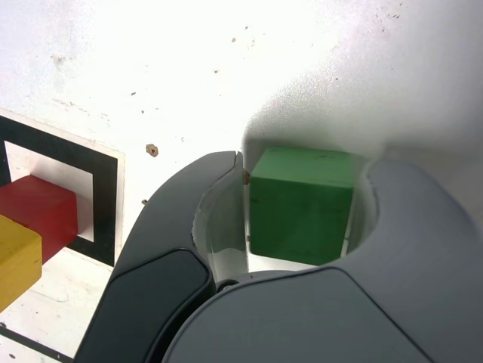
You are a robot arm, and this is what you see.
The green cube @ x=302, y=204 appears at a camera distance of 114 mm.
The green cube @ x=302, y=204 has a width of 38 mm.
A straight line from the green cube @ x=302, y=204 to the red cube @ x=41, y=209 would be 166 mm long.
Checking the yellow cube @ x=16, y=257 against the red cube @ x=41, y=209, the one with less depth is the yellow cube.
